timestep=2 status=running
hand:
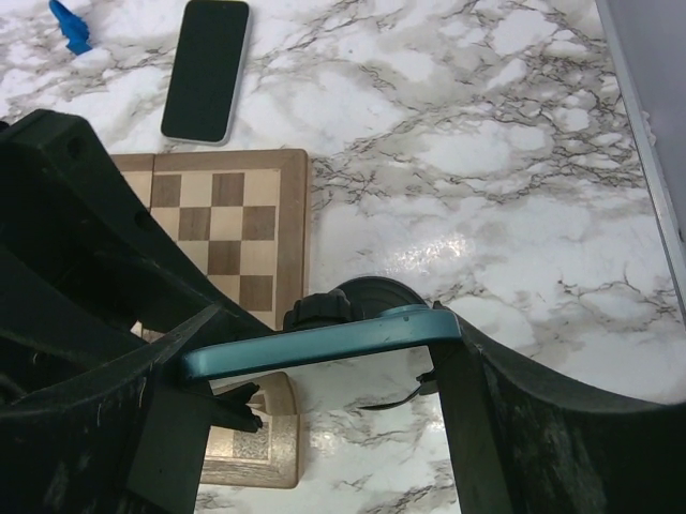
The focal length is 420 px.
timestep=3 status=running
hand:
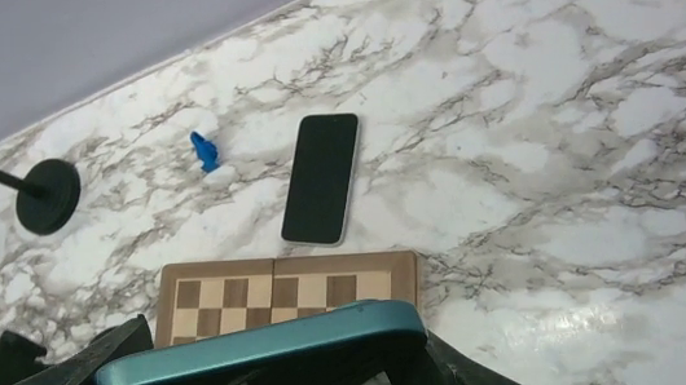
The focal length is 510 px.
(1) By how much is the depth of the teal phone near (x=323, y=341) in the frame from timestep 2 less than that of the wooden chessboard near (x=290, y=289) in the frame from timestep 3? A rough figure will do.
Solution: 0.41 meters
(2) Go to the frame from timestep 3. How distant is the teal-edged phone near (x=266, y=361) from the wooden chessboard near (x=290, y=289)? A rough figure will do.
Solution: approx. 0.41 meters
